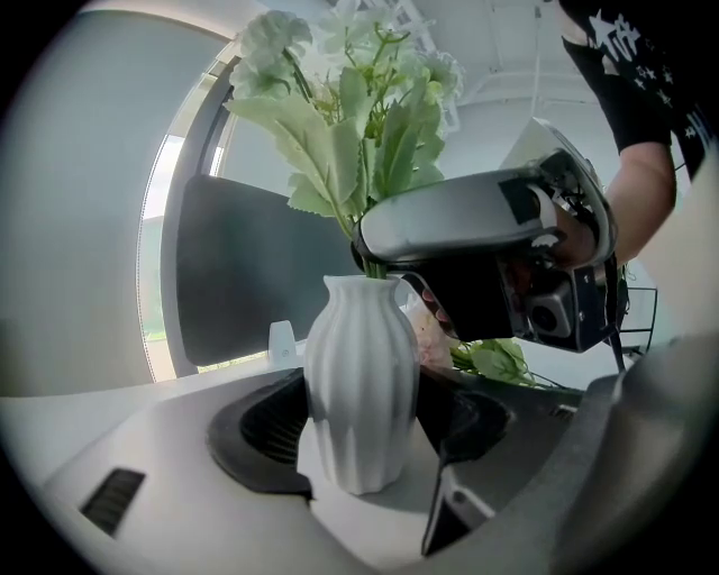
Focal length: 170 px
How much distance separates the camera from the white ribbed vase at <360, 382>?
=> That's 0.062 m.
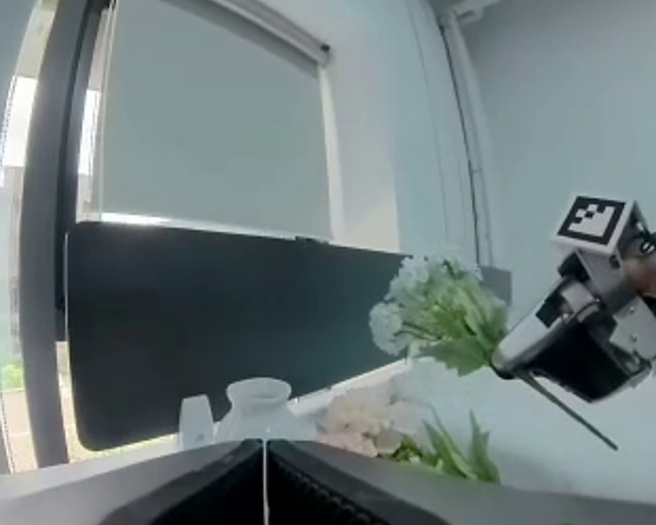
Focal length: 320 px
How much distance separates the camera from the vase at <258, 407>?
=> That's 0.158 m.
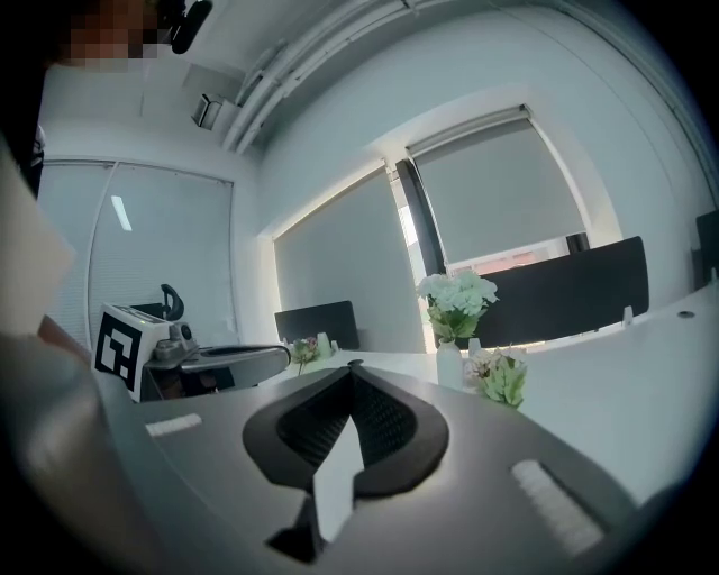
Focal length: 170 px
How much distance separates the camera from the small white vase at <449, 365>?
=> That's 0.327 m.
